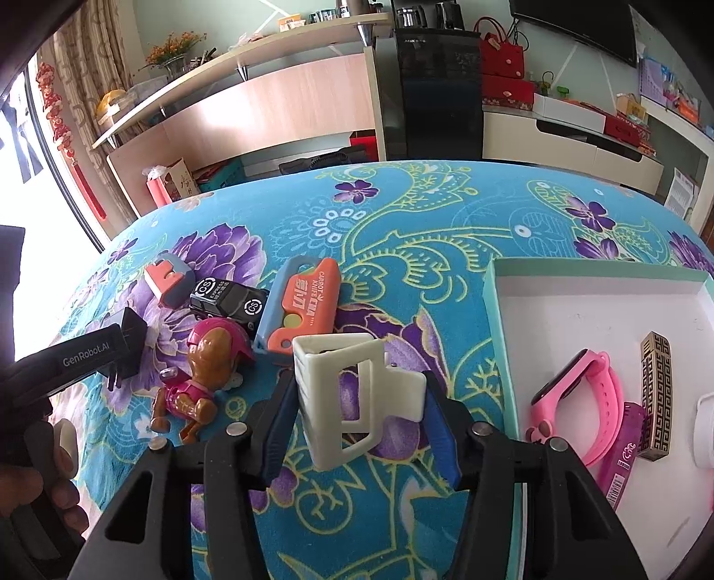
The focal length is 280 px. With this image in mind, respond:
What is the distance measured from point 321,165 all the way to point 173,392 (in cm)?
95.8

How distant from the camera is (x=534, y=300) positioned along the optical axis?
146 millimetres

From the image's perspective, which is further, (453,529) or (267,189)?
(267,189)

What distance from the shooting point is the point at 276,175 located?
1404mm

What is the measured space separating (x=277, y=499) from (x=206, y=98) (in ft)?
5.236

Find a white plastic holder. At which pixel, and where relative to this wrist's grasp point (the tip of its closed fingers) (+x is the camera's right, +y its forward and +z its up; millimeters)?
(338, 397), offset (-7, -39, 5)

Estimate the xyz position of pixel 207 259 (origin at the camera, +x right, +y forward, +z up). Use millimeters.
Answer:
(-142, 231, 45)

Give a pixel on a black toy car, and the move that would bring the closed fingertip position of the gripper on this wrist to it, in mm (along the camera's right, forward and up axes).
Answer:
(227, 301), offset (-81, 29, 40)

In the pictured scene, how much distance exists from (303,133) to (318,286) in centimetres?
130.1

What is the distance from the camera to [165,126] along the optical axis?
1.014 m

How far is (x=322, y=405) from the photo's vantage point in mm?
87

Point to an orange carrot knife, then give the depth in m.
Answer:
[303,308], 0.149 m

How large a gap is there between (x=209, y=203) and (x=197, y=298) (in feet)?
0.717

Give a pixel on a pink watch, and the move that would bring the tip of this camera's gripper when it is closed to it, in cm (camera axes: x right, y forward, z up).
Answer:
(580, 388), offset (11.9, -2.4, -0.7)

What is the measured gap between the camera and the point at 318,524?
93 mm

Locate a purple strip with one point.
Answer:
(625, 460)

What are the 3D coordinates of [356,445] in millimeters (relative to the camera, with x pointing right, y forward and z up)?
(0, 100, -55)

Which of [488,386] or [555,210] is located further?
[555,210]

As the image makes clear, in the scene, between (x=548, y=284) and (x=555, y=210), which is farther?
(x=555, y=210)

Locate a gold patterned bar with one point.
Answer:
(656, 393)

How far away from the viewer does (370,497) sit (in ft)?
0.326

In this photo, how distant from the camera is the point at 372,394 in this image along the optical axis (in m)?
0.099

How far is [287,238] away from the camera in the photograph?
0.222 m
